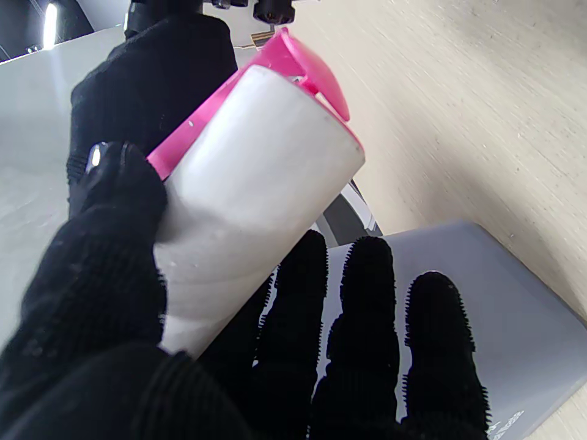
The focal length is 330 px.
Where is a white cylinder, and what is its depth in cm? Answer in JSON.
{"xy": [268, 165], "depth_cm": 8.9}
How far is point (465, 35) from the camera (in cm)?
24.6
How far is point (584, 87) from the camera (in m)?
0.176
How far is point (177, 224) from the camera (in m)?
0.093
